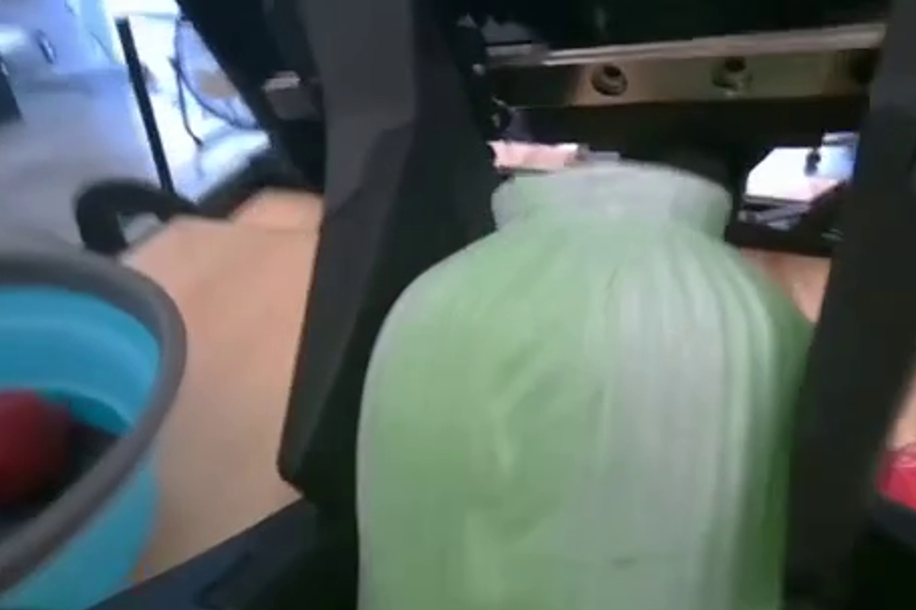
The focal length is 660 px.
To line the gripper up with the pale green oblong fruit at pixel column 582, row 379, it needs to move 0.5 cm left.
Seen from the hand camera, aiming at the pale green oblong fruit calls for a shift up.
